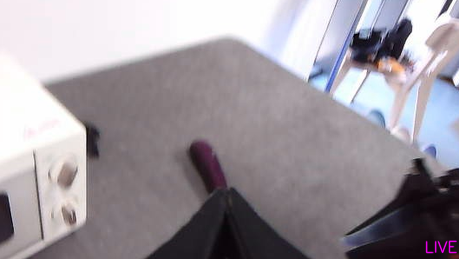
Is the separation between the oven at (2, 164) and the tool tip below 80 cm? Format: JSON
{"estimate": true}
